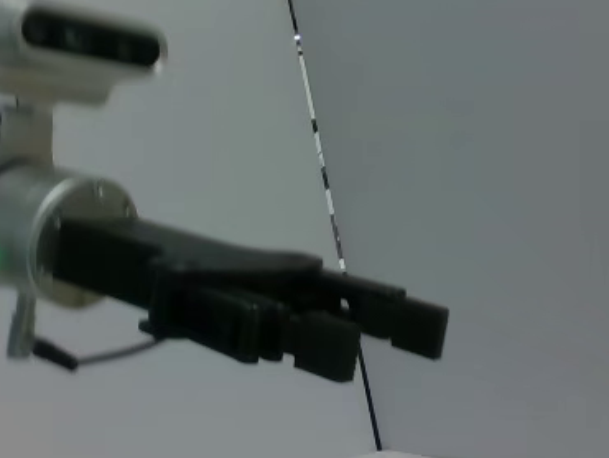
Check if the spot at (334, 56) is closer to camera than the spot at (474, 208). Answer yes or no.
no

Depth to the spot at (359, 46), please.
around 35.3 in

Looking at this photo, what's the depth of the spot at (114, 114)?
around 34.6 in

